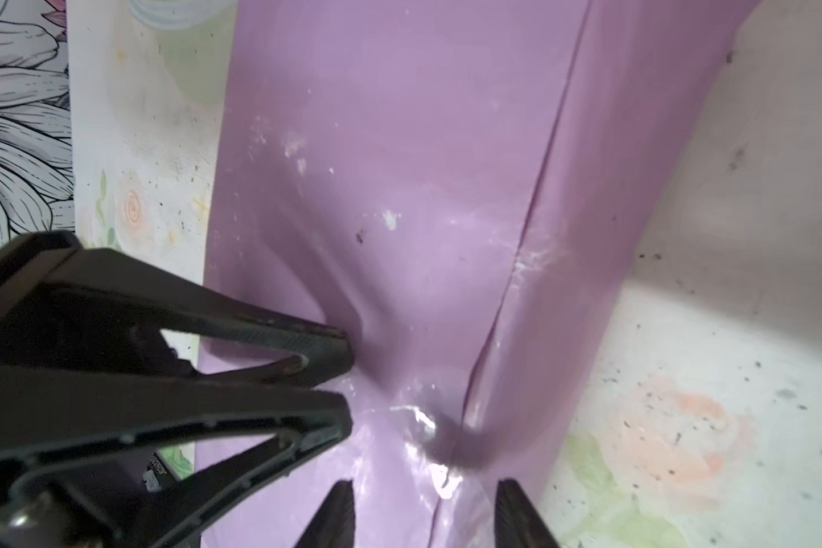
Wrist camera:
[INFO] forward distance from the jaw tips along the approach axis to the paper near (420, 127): 3.9 centimeters.
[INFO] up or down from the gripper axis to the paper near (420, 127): Up.
